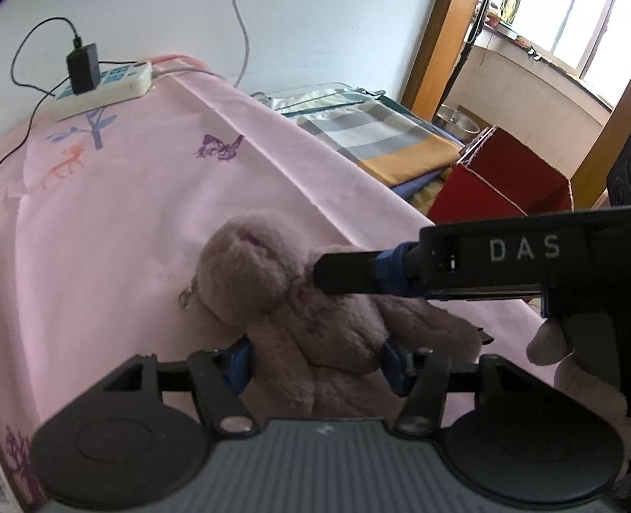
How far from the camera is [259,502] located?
0.037 metres

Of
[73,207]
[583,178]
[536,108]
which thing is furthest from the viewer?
[536,108]

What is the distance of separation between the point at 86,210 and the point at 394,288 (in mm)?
250

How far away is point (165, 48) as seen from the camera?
41.6 centimetres

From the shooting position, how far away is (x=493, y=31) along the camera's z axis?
47.24 inches

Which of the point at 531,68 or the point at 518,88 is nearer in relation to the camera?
the point at 531,68

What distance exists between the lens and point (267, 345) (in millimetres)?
129

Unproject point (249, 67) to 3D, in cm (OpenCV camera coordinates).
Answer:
(-15.5, -43.1, 58.6)

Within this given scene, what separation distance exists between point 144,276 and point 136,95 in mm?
314

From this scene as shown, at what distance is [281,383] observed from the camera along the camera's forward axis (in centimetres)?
12.0

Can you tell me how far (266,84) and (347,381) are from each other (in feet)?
2.388

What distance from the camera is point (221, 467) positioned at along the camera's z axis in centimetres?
4.5

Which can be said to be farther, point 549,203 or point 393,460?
point 549,203

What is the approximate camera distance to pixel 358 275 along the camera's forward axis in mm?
118

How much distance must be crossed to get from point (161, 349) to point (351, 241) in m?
0.146

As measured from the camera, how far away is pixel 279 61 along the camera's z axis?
629 millimetres

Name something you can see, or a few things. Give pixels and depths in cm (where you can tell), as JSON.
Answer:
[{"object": "black adapter", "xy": [82, 68]}, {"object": "white power strip", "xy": [108, 89], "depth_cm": 29.9}, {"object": "small metal clasp", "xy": [186, 299], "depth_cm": 17.3}, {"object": "pink printed cloth", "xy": [125, 218], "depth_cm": 20.4}, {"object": "mauve plush bunny", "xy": [301, 309], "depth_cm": 13.3}, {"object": "red box", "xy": [506, 181], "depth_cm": 49.6}]

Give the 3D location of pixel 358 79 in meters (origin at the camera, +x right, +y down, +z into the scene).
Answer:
(0.136, -0.587, 0.877)
